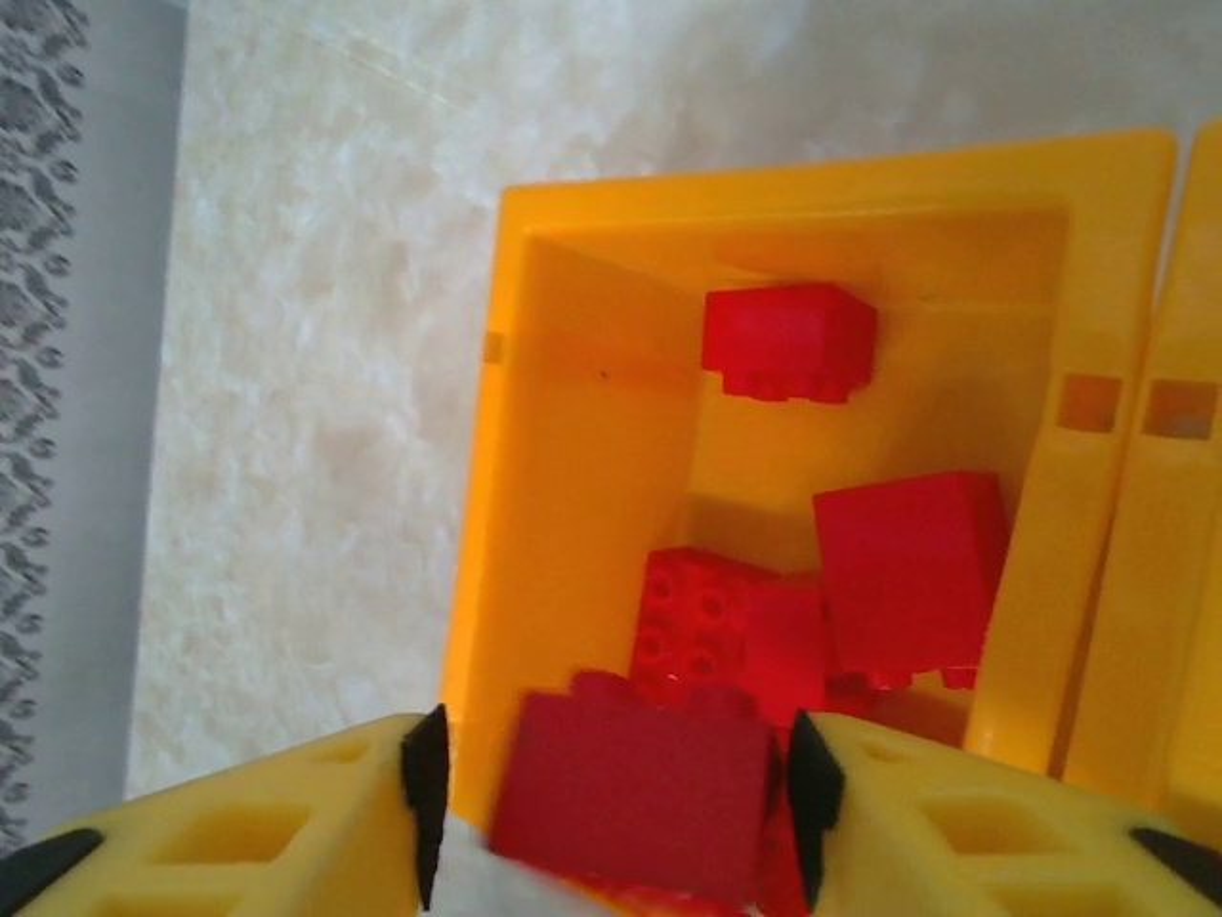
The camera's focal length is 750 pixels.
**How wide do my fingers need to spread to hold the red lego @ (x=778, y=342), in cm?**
2.7cm.

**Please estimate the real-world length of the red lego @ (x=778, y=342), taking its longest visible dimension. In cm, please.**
4.1cm.

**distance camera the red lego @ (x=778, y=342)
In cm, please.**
17.0cm.

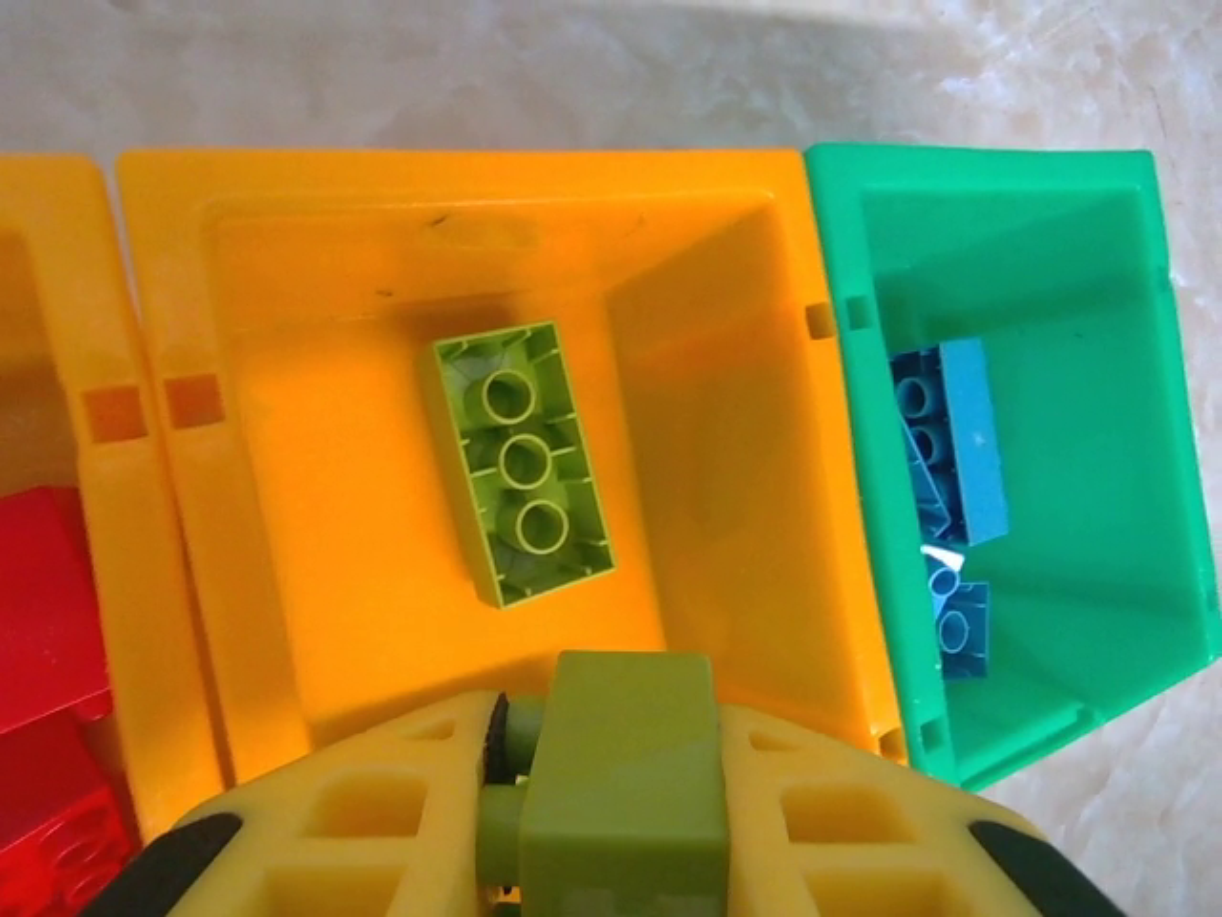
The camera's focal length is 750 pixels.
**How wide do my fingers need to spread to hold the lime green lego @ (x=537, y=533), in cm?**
3.1cm.

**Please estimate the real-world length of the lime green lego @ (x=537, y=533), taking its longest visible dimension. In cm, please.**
6.3cm.

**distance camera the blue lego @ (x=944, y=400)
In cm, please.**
23.4cm.

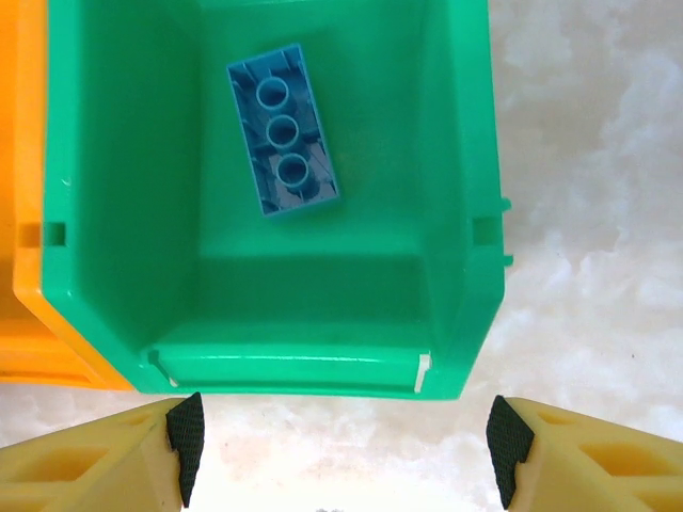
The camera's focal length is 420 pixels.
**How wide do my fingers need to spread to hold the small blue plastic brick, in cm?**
3.1cm.

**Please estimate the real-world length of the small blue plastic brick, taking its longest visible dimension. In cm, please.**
6.2cm.

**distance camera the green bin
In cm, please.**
18.2cm.

